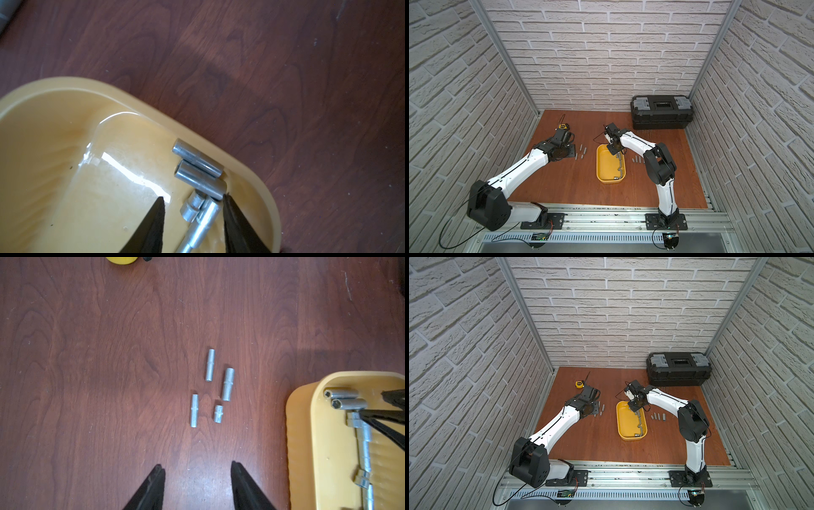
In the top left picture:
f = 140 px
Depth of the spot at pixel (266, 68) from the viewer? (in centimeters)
13.3
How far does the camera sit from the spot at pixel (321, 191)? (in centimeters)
15.5
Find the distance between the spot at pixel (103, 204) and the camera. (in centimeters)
13.7
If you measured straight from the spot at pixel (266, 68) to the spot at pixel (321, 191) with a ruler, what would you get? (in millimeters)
140
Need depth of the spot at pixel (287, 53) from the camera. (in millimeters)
132
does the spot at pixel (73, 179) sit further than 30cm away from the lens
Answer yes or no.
no
